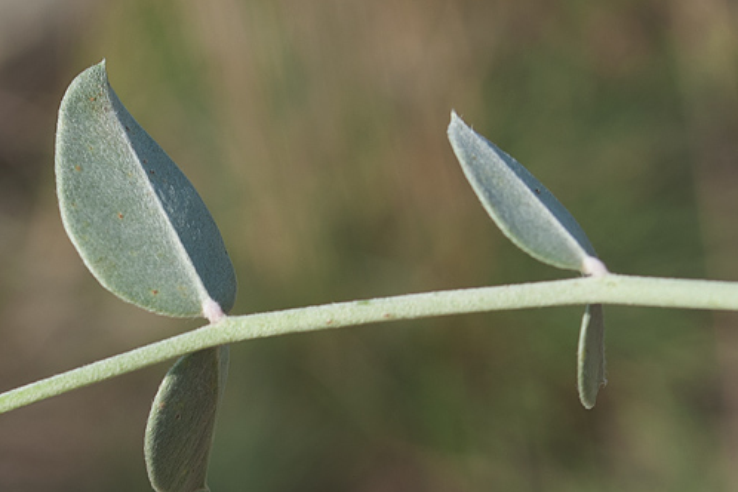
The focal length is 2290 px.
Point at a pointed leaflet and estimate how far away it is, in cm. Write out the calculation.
Position in the image: (137, 209)
Edges: (65, 94), (209, 317)
Size in pixels = sqrt((209 - 65)**2 + (317 - 94)**2) = 265 px
Actual size ~ 1.4 cm
Distance from the camera = focal length * actual size / size in pixels = 2290 * 1.4 / 265 = 12.1 cm
